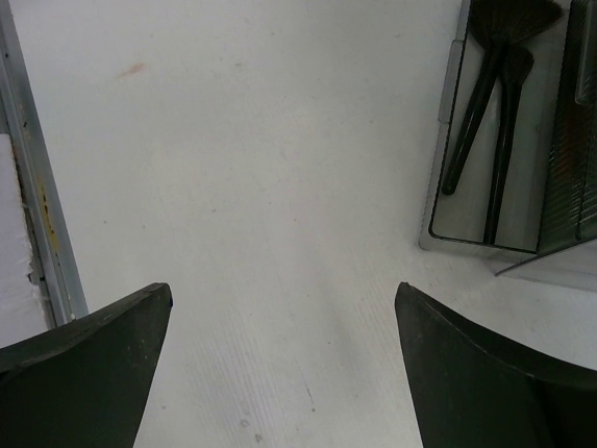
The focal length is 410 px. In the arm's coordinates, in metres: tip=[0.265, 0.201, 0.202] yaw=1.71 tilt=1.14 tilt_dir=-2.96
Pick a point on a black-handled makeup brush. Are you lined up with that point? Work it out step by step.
Black-handled makeup brush: pixel (503, 20)
Going straight down, the gripper lands at: (312, 327)
Offset right in the picture ≈ 0.167 m
Offset up in the picture ≈ 0.255 m
Picture right, in the arm's axes = (cos(yaw), sin(yaw)) = (cos(1.71), sin(1.71)) = (-0.139, 0.990)
Picture up, in the arm's axes = (-sin(yaw), cos(yaw)) = (-0.990, -0.139)
Move = offset right * picture right + offset up * picture up = 0.167 * (-0.139, 0.990) + 0.255 * (-0.990, -0.139) = (-0.276, 0.130) m
Goal = tip + move = (0.265, 0.201) + (-0.276, 0.130) = (-0.011, 0.331) m
Distance to move = sqrt((-0.276)^2 + 0.130^2) = 0.305 m
Lined up (within 0.02 m)? 0.305 >= 0.02, so no
